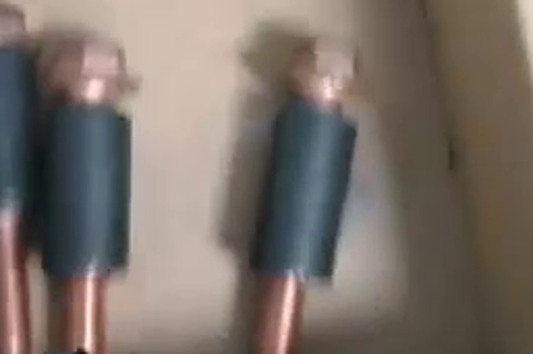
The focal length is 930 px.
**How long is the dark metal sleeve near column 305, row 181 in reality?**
It's 0.034 meters long.

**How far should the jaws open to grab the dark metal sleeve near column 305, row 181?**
Maybe 0.017 meters.

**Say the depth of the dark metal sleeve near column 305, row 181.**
It's 0.188 meters away.

